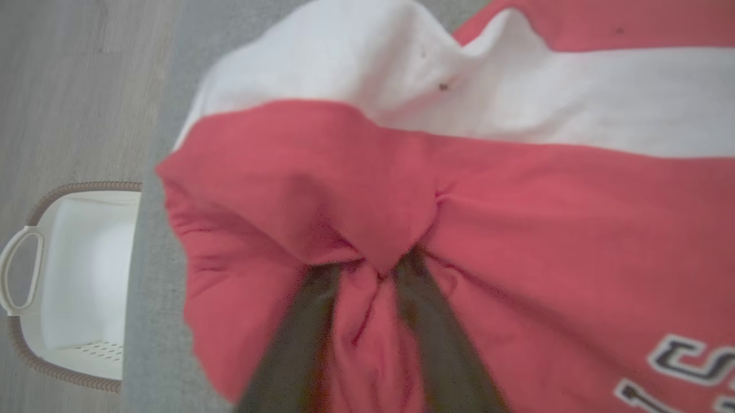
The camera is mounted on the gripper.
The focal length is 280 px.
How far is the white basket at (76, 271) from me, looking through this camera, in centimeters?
around 38.4 centimeters

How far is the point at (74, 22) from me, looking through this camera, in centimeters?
around 58.7 centimeters

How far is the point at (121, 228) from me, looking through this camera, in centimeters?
around 40.9 centimeters

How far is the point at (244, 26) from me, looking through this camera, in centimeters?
around 12.5 centimeters

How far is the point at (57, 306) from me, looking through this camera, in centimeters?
around 36.7 centimeters

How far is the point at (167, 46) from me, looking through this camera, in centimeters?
around 55.2 centimeters

